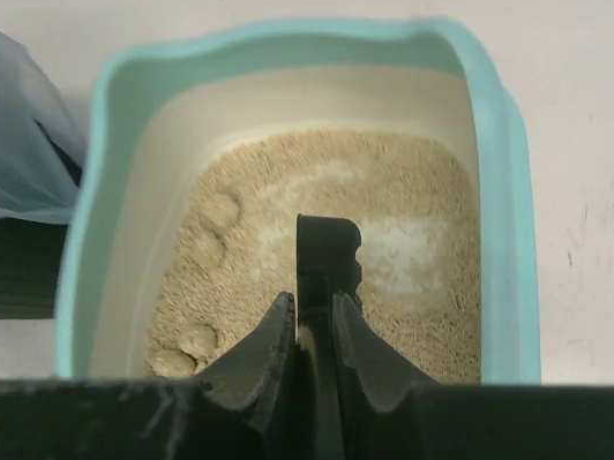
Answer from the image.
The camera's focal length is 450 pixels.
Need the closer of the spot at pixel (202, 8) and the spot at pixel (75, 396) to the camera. spot at pixel (75, 396)
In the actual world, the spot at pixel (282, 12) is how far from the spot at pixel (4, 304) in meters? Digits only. 0.406
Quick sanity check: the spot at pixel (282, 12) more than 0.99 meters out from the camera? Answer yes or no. no
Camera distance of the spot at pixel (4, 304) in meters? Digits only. 0.382
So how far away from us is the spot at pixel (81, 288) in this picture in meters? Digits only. 0.313
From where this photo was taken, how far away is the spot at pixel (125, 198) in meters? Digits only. 0.386
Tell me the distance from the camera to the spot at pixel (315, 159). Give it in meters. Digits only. 0.445
